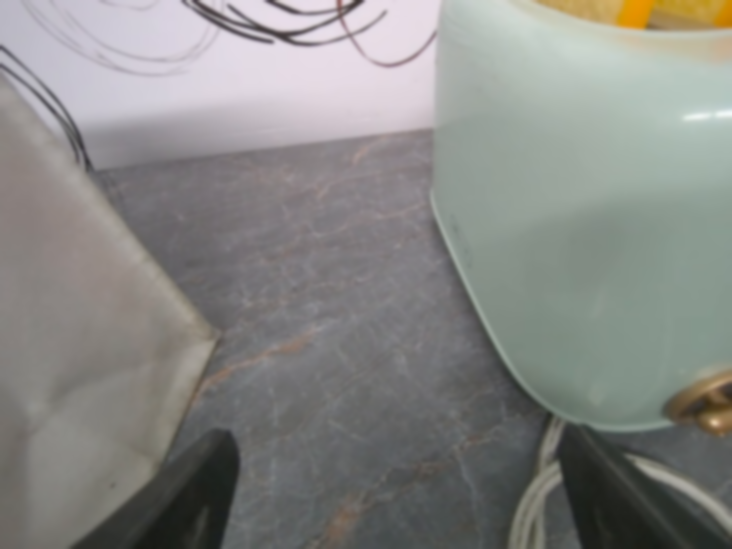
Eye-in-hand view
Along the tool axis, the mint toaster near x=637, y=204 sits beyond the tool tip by 3.5 cm.
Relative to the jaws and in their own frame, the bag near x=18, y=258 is 14.2 cm left, 2.6 cm up and 4.9 cm forward.
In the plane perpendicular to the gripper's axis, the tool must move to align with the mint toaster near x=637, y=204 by 7.0 cm right and 5.2 cm up.
